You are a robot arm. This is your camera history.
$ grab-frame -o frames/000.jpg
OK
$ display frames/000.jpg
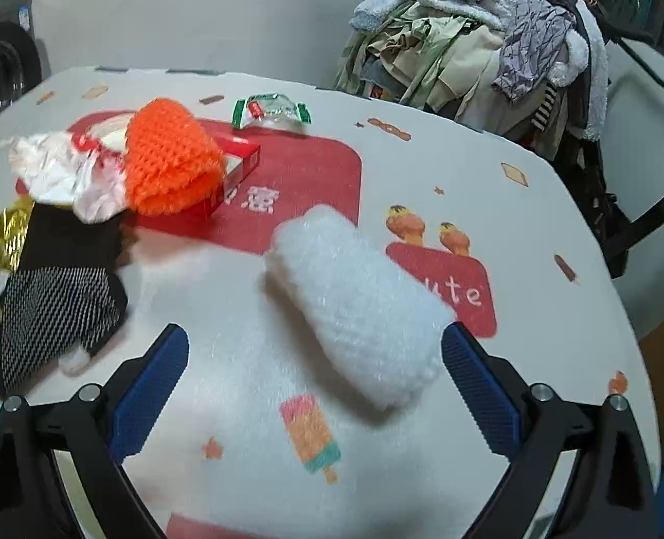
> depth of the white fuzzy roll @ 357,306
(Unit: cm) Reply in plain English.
The depth of the white fuzzy roll @ 357,306 is 15.3 cm.
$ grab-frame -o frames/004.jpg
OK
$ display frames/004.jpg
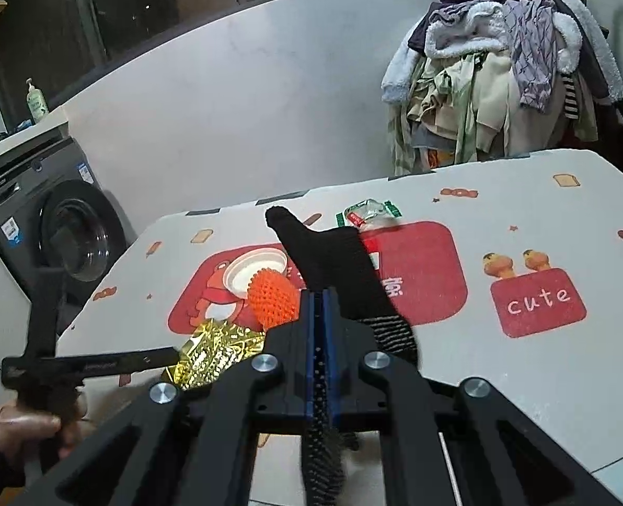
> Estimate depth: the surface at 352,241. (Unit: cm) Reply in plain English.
The surface at 352,241 has a depth from the camera of 16.5 cm.
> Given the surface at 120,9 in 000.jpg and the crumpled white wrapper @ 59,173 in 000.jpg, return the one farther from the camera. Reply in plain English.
Of the two, the surface at 120,9 in 000.jpg and the crumpled white wrapper @ 59,173 in 000.jpg, the farther is the surface at 120,9 in 000.jpg.
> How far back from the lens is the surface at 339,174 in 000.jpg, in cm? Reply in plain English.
The camera is separated from the surface at 339,174 in 000.jpg by 29.5 cm.
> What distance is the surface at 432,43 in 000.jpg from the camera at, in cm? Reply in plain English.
The surface at 432,43 in 000.jpg lies at roughly 53.7 cm from the camera.
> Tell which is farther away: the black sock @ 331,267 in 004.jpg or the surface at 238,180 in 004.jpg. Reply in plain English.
In terms of distance to the camera, between the black sock @ 331,267 in 004.jpg and the surface at 238,180 in 004.jpg the larger belongs to the surface at 238,180 in 004.jpg.
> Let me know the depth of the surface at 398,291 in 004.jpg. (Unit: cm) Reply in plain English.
The camera is separated from the surface at 398,291 in 004.jpg by 33.8 cm.
